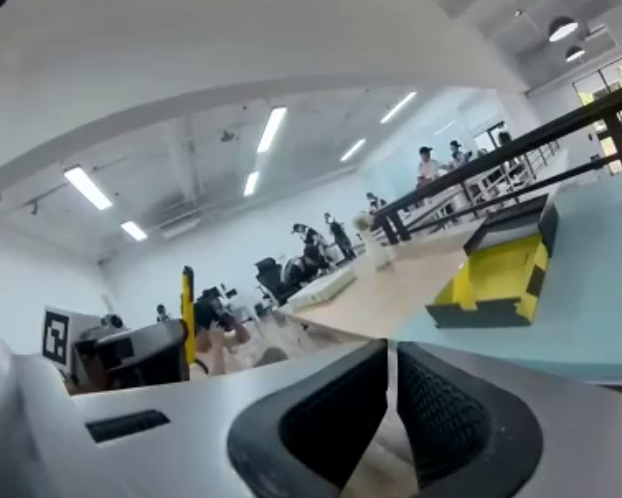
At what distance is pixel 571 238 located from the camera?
0.353m

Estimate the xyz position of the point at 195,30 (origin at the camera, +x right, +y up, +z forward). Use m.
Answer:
(-0.930, 1.450, 1.395)

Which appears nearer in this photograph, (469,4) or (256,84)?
(256,84)

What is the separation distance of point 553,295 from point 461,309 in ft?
0.533

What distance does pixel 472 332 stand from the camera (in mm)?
364

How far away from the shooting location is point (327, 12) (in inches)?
70.21

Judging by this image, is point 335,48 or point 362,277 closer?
point 362,277

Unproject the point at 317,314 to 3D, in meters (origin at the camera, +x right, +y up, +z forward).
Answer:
(0.021, -0.271, 1.058)

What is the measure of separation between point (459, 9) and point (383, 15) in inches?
73.54

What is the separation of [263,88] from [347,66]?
2.612 feet

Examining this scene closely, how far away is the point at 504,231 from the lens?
1.614ft

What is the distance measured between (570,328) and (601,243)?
245 millimetres

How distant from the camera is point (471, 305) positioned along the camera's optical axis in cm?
36.1

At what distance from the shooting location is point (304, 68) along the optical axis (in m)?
1.681

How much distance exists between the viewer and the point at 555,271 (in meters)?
0.321

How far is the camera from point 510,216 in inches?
20.44

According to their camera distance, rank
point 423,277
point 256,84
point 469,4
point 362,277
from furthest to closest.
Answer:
point 469,4 > point 256,84 > point 362,277 > point 423,277

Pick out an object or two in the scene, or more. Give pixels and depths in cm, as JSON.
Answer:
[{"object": "box", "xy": [499, 274], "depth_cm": 44.2}]
